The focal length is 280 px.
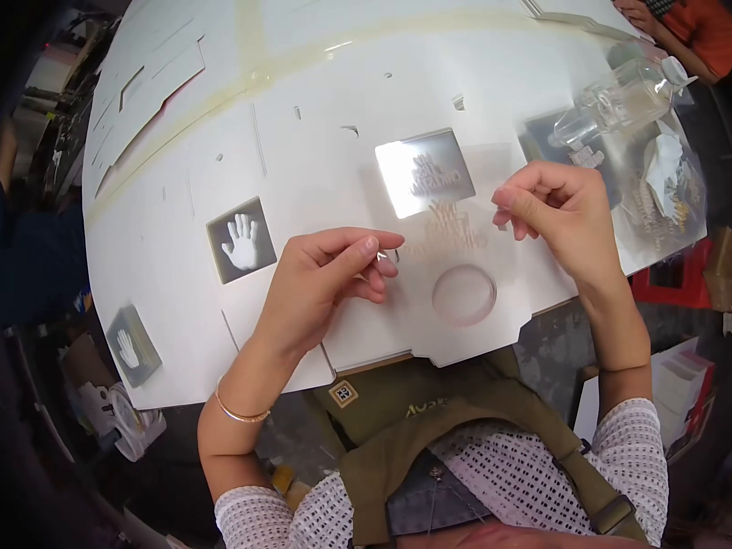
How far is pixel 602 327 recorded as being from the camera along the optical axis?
209 millimetres

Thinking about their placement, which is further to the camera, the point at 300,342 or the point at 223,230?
the point at 223,230

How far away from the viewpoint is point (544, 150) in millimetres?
242

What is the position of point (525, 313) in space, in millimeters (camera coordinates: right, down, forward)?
(177, 43, 278)

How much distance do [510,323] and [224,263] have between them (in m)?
0.339

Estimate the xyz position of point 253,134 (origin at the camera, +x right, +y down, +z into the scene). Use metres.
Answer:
(-0.139, -0.167, 0.288)

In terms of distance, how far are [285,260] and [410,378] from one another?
0.266 meters

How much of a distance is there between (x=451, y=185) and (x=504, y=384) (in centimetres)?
25.4

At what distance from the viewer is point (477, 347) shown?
29.0 centimetres

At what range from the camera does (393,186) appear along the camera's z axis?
278mm

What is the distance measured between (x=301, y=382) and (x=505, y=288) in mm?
261

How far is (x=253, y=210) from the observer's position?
0.298 m

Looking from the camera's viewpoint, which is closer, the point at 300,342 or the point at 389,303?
the point at 300,342

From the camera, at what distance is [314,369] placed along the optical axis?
1.036 feet

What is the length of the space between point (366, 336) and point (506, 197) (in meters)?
0.205

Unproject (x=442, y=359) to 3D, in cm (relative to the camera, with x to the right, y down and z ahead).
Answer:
(8.5, 9.5, 29.7)

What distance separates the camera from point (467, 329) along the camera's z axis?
28.8 centimetres

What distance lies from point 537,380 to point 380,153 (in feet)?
4.114

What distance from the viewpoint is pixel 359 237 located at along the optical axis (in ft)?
0.693

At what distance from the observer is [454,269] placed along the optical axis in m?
0.286
